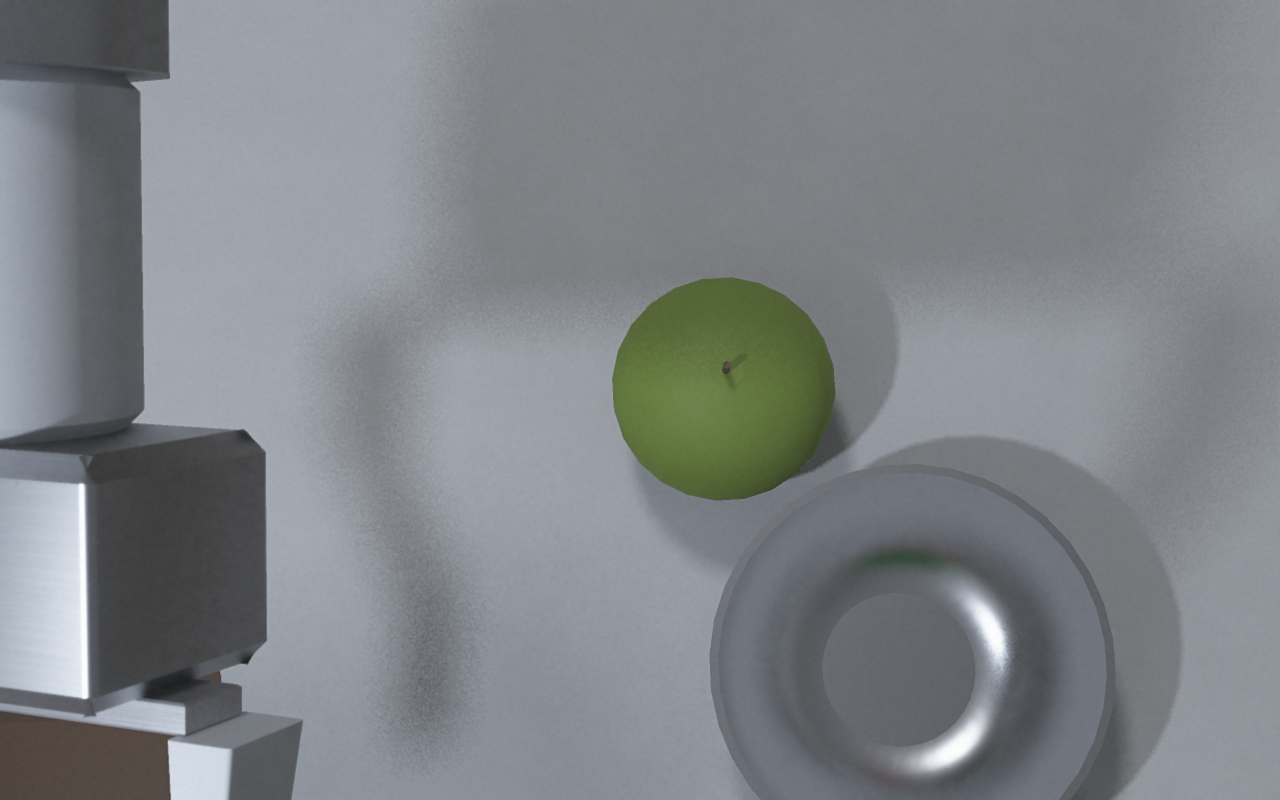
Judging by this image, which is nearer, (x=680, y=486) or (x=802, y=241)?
(x=680, y=486)

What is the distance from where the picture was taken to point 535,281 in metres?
0.757

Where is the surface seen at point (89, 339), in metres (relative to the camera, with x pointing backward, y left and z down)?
(-0.373, 0.099, -0.011)

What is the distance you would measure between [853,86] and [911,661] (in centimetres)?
21.3

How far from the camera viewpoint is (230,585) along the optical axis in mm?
385

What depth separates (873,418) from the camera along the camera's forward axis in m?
0.747

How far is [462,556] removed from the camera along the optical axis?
29.18 inches

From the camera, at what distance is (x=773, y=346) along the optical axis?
2.240 ft

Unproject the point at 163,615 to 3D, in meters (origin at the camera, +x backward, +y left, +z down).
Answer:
(-0.367, 0.085, 0.038)

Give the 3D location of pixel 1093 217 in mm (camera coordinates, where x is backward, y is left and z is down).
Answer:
(-758, -166, -67)

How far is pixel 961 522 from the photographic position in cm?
71.8

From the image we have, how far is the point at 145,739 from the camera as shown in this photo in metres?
0.731

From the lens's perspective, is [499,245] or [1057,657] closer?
[1057,657]

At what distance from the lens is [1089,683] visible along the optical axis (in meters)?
0.696

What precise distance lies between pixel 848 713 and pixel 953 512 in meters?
0.080

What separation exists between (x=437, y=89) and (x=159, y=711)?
0.438 m

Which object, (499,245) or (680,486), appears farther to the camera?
(499,245)

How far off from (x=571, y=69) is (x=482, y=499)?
164mm

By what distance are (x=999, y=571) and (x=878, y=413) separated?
0.237ft

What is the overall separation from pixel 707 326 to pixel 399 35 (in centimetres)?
18.3

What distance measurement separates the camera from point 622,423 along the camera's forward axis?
2.307 ft
